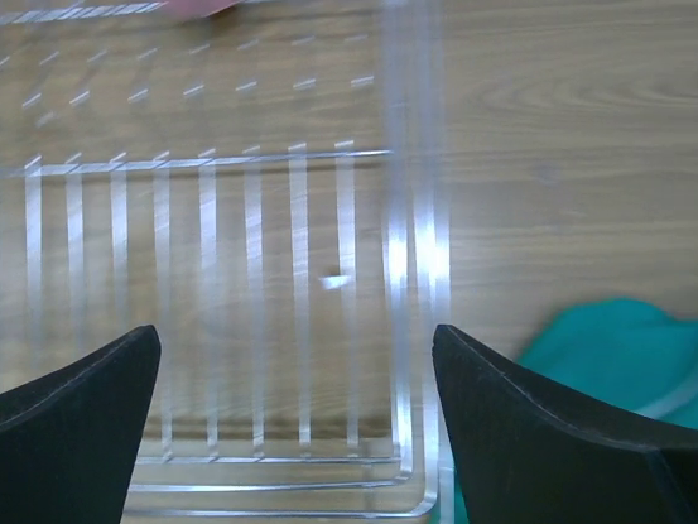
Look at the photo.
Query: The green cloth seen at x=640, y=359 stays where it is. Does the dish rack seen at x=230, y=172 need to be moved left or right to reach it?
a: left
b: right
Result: b
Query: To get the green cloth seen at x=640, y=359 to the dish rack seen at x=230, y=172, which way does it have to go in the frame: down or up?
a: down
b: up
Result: b
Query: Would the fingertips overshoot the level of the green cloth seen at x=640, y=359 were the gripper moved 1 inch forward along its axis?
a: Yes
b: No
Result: b
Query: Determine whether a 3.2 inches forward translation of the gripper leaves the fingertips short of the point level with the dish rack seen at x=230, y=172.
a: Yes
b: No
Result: a
